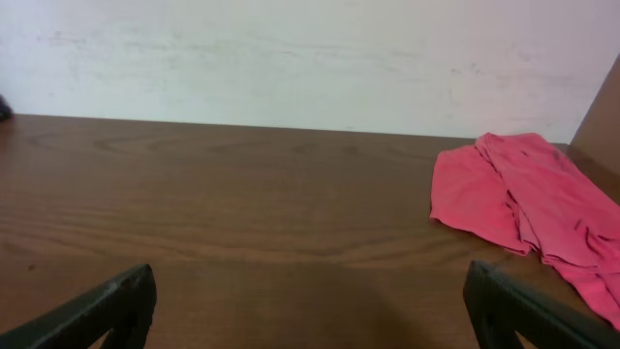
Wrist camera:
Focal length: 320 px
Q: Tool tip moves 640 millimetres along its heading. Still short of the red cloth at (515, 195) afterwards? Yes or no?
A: no
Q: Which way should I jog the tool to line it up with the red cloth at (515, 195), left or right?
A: right
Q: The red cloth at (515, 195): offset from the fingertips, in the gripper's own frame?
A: right: 288 millimetres; down: 137 millimetres; forward: 313 millimetres
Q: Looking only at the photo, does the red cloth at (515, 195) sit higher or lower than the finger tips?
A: higher
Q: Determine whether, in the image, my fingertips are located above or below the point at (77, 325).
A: above
